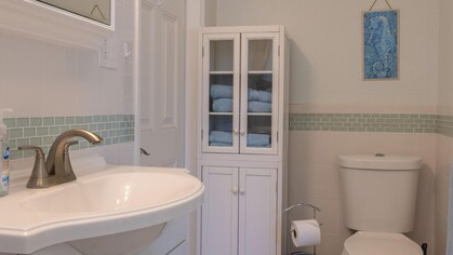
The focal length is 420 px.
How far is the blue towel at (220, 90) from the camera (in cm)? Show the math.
Edges: (209, 91), (232, 91)
Physical span ≈ 13.1 cm
Span in the image = 232 - 209 = 23 px
Depth = focal length × physical span / span in the image = 420 × 13.1 / 23 = 239.2 cm
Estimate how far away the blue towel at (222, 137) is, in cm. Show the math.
Edges: (208, 137), (232, 138)
Physical span ≈ 13.5 cm
Span in the image = √((232 - 208)² + (138 - 137)²) = 24 px
Depth = focal length × physical span / span in the image = 420 × 13.5 / 24 = 236.2 cm
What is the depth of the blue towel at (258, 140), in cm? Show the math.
Edges: (246, 139), (270, 140)
Physical span ≈ 13.3 cm
Span in the image = √((270 - 246)² + (140 - 139)²) = 24 px
Depth = focal length × physical span / span in the image = 420 × 13.3 / 24 = 232.8 cm
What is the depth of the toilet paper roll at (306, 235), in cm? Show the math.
Edges: (290, 233), (321, 233)
Physical span ≈ 15.7 cm
Span in the image = 321 - 290 = 31 px
Depth = focal length × physical span / span in the image = 420 × 15.7 / 31 = 212.7 cm
